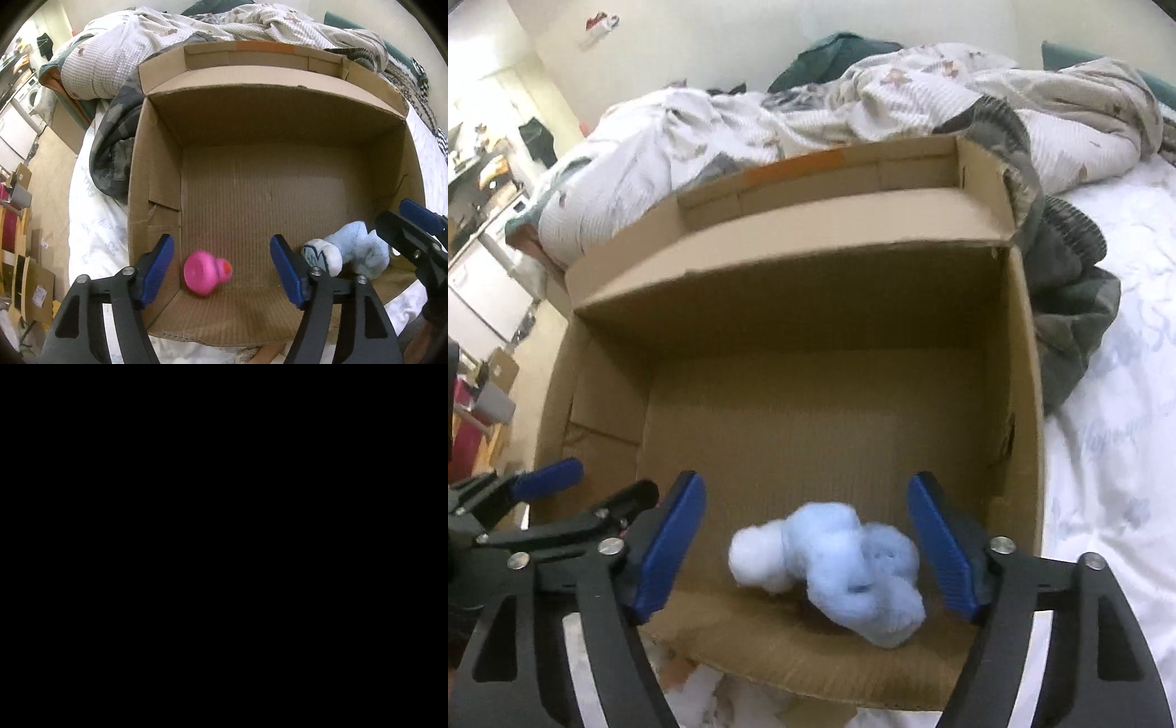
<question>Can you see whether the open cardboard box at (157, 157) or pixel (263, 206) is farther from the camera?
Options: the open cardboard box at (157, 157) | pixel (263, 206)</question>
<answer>pixel (263, 206)</answer>
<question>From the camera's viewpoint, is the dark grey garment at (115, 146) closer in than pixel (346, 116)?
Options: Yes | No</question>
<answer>No</answer>
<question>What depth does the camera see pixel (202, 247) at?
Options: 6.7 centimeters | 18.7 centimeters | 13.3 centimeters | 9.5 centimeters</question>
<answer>18.7 centimeters</answer>
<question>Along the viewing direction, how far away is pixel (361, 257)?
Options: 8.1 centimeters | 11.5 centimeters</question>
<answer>11.5 centimeters</answer>
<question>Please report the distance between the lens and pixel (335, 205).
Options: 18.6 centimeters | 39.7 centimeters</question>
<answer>18.6 centimeters</answer>
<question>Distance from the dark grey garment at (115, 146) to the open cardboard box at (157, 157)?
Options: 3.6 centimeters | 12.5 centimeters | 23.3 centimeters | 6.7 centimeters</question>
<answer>12.5 centimeters</answer>
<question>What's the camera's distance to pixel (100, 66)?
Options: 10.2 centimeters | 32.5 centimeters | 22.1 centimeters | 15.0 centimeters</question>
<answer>22.1 centimeters</answer>
